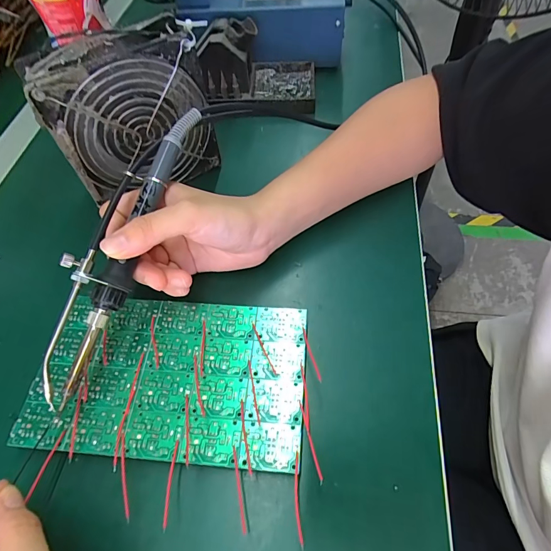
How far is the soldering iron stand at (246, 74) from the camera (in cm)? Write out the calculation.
Edges: (199, 65), (314, 65)
Physical span ≈ 12.1 cm
Apparent span = 314 - 199 = 115 px
Focal length ≈ 370 px
Distance from the camera = focal length × physical span / apparent span = 370 × 12.1 / 115 = 38.9 cm
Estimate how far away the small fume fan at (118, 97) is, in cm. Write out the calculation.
Edges: (34, 116), (201, 72)
Physical span ≈ 14.1 cm
Apparent span = √((201 - 34)² + (116 - 72)²) = 173 px
Distance from the camera = focal length × physical span / apparent span = 370 × 14.1 / 173 = 30.2 cm
